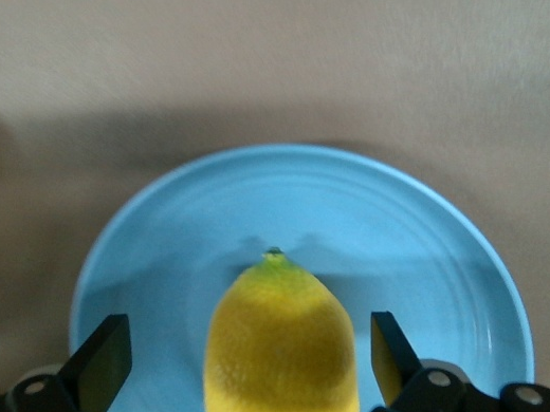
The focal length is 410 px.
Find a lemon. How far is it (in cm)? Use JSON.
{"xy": [279, 363], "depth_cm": 13.9}
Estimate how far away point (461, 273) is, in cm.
17.6
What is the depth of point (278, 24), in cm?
17.9
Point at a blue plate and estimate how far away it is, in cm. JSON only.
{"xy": [383, 241], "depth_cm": 18.2}
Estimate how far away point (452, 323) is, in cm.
18.2
